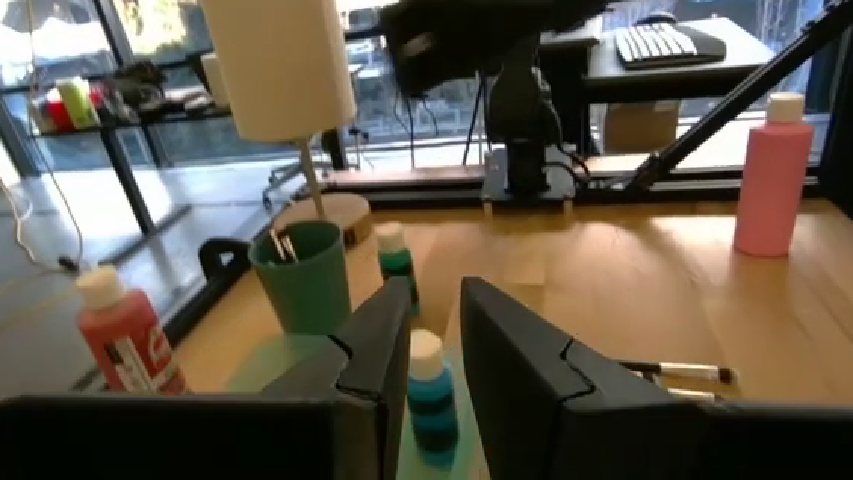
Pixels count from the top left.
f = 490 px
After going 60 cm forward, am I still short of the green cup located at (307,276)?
Nope.
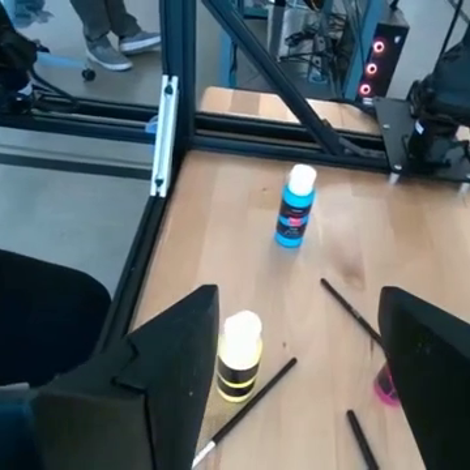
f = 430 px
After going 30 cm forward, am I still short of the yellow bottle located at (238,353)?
Nope.
